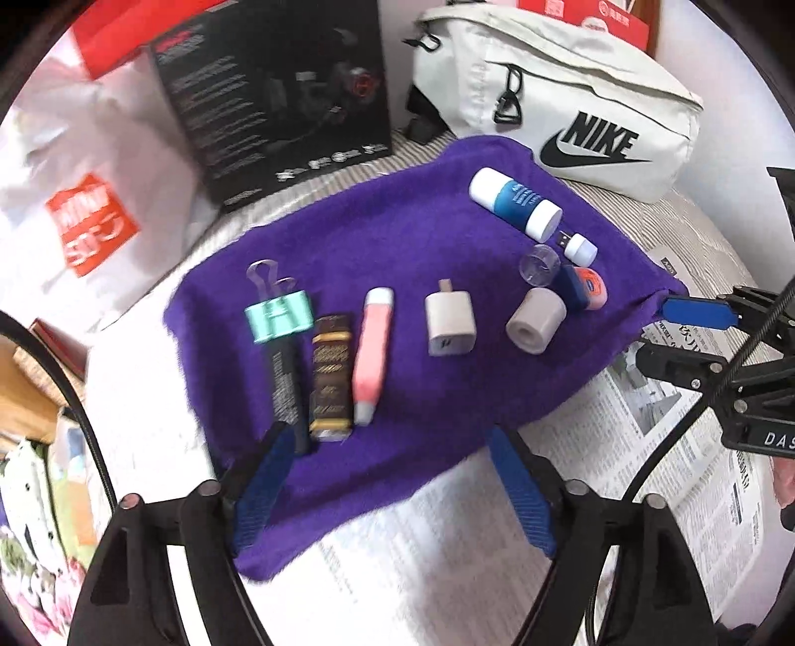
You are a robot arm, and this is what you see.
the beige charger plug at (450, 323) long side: 4.7 cm.
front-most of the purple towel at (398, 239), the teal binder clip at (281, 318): The teal binder clip.
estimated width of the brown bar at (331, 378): 2.4 cm.
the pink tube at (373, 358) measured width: 1.8 cm.
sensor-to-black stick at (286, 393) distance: 17.4 cm.
